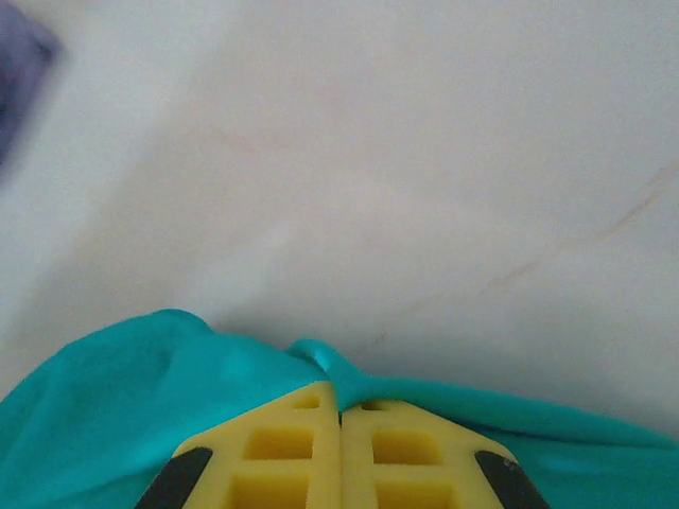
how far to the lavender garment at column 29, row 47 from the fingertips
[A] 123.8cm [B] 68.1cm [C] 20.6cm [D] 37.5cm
[D] 37.5cm
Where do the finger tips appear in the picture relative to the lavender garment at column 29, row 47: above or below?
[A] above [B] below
[B] below
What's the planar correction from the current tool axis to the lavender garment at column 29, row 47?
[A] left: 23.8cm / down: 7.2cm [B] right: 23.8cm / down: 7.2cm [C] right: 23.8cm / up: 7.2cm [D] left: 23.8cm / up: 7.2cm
[D] left: 23.8cm / up: 7.2cm
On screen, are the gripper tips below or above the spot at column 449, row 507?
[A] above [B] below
[A] above
